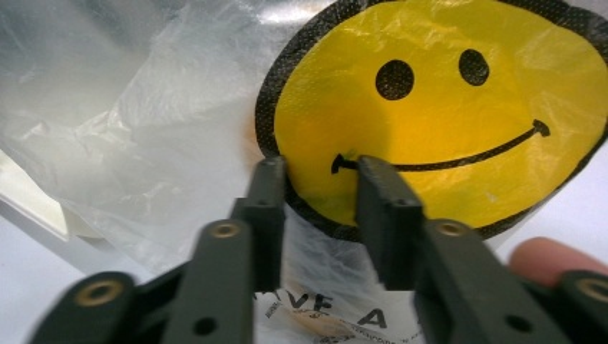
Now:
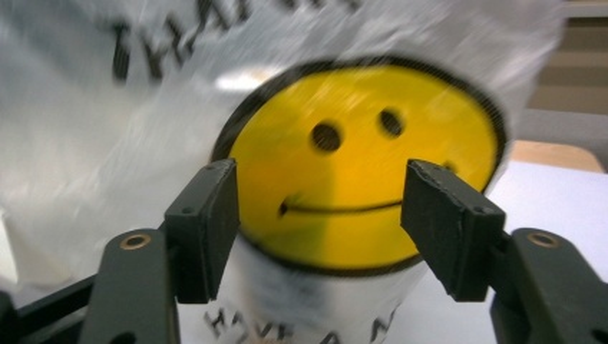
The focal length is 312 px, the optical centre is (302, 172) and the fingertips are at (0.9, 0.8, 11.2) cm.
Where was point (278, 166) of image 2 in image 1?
[332, 117]
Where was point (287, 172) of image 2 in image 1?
[341, 124]
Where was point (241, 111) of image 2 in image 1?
[293, 45]
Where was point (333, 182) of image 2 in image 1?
[395, 136]
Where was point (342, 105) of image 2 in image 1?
[414, 44]
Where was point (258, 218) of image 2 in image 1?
[303, 177]
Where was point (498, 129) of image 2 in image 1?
out of view
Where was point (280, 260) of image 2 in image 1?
[323, 226]
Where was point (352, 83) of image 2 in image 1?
[429, 17]
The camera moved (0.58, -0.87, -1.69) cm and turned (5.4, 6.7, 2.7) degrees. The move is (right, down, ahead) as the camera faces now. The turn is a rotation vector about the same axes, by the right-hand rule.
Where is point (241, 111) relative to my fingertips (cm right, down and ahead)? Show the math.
Match in image 1: (293, 45)
Lens distortion: small
Corrected for the turn = (293, 45) rotated by (-5.4, -6.7, -2.7) degrees = (252, 78)
Disparity in y = 78 - 111 = -33 px
Pixels from centre = 78 - 172 = -94 px
Depth = (focal length * move down - pixels from centre * move ahead) / disparity = (312 * (-0.87) - (-94) * (-1.69)) / (-33) = (-271.44 - 158.86) / (-33) = -430.3 / (-33) = 13.0 cm
Right of the camera = (x - centre x) * depth / focal length = (241 - 302) * 13.0 / 312 = -2.5 cm
Down from the camera = (y - centre y) * depth / focal length = (111 - 172) * 13.0 / 312 = -2.5 cm
Offset = (right, down, depth) - fingertips = (-2.5, -2.5, 13.0) - (0.9, 0.8, 11.2) = (-3.4, -3.3, 1.8) cm
Is that point where the fingertips would close? no
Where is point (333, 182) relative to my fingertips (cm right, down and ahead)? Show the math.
Match in image 1: (395, 136)
Lens distortion: small
Corrected for the turn = (395, 136) rotated by (-5.4, -6.7, -2.7) degrees = (355, 163)
Disparity in x = 355 - 333 = 22 px
Pixels from centre = 355 - 302 = 53 px
Depth = (focal length * move right - pixels from centre * move ahead) / disparity = (312 * 0.58 - 53 * (-1.69)) / 22 = (180.96 - (-89.57)) / 22 = 270.53 / 22 = 12.3 cm
Right of the camera = (x - centre x) * depth / focal length = (333 - 302) * 12.3 / 312 = 1.2 cm
Down from the camera = (y - centre y) * depth / focal length = (182 - 172) * 12.3 / 312 = 0.4 cm
Offset = (right, down, depth) - fingertips = (1.2, 0.4, 12.3) - (0.9, 0.8, 11.2) = (0.3, -0.4, 1.1) cm
Is that point where the fingertips would close? maybe
